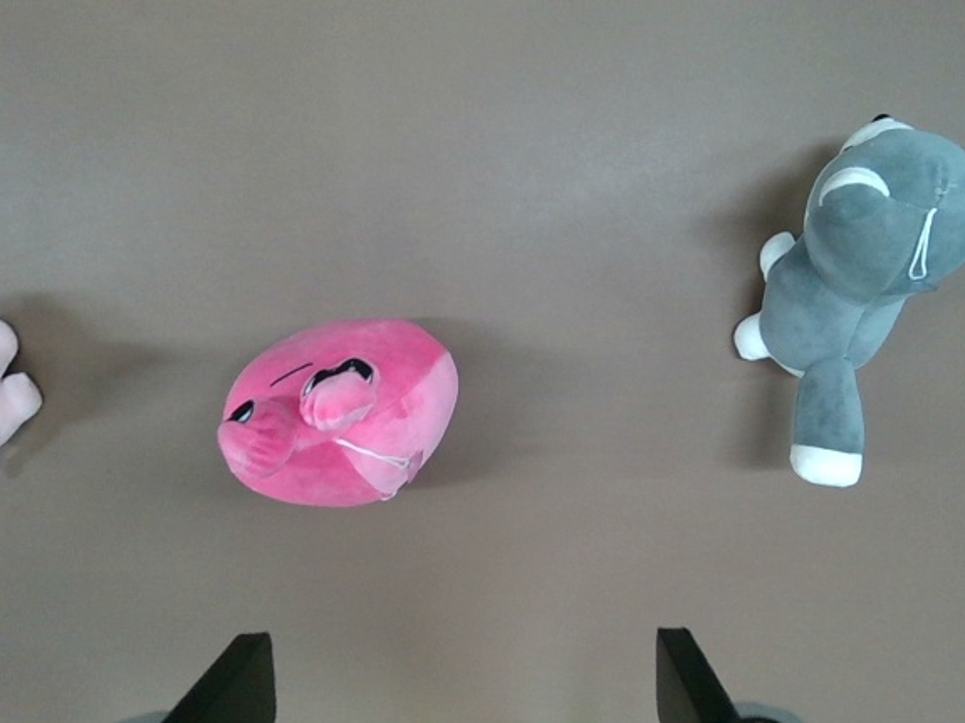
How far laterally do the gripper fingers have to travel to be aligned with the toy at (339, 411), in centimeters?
9.0 left

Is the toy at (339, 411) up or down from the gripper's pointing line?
up

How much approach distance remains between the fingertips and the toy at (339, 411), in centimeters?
23.6

